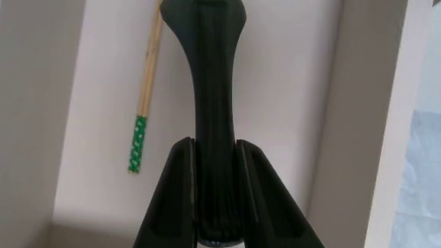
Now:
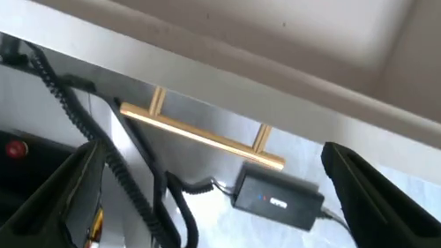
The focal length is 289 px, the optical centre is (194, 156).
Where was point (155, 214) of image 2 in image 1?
out of view
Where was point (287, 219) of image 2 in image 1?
out of view
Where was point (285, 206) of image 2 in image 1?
out of view
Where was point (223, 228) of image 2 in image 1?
out of view
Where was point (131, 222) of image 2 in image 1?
out of view
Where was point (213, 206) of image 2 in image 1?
out of view
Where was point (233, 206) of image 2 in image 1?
out of view
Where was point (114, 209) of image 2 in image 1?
out of view
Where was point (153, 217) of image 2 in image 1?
out of view
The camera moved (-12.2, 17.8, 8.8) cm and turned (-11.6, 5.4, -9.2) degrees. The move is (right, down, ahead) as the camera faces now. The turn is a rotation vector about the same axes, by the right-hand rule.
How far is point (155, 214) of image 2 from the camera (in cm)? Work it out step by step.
Match in image 1: out of view, so can't triangulate
Depth ~ 50.2 cm
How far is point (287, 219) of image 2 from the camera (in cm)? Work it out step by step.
Match in image 1: out of view, so can't triangulate
Depth ~ 75.2 cm
